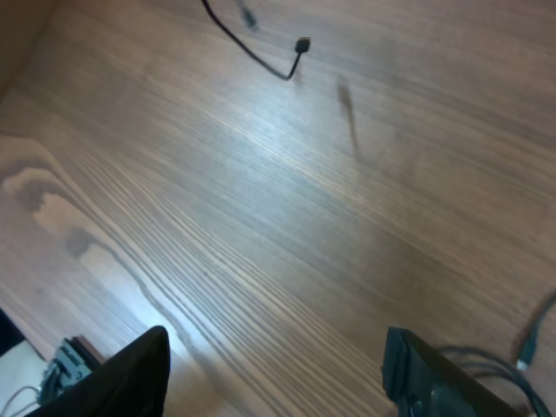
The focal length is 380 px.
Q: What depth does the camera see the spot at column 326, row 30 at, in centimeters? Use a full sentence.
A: The z-distance from the camera to the spot at column 326, row 30 is 47.4 cm.
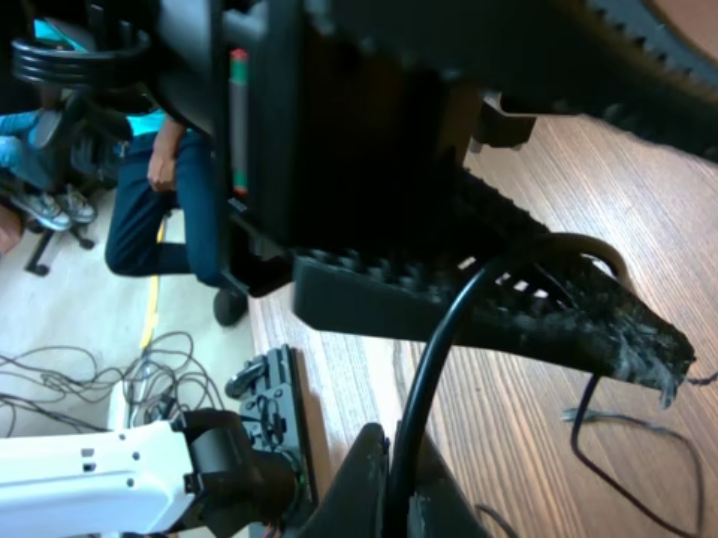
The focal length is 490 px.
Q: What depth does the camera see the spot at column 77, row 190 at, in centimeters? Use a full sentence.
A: The z-distance from the camera to the spot at column 77, row 190 is 231.4 cm.
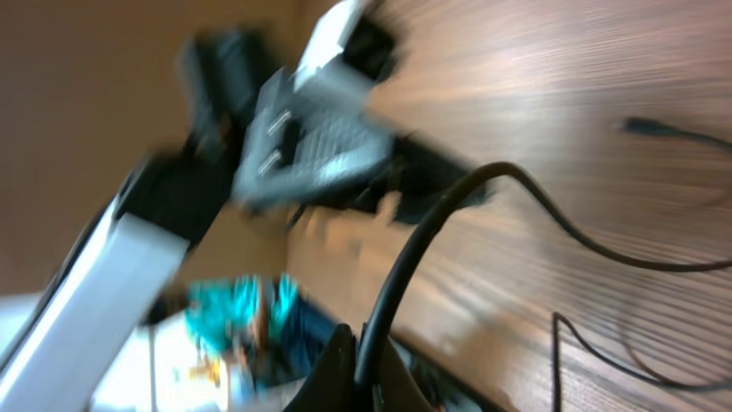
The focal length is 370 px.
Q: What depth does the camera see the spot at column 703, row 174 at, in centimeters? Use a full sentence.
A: The z-distance from the camera to the spot at column 703, row 174 is 27.1 cm.
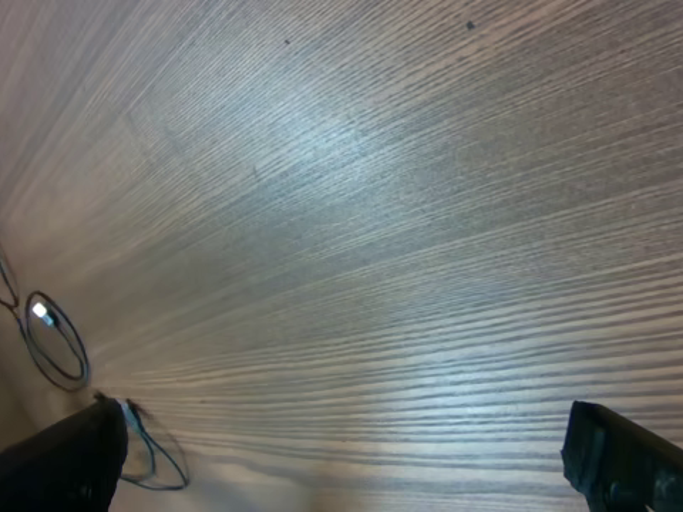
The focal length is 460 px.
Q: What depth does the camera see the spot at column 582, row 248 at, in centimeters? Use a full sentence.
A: The z-distance from the camera to the spot at column 582, row 248 is 23.1 cm.
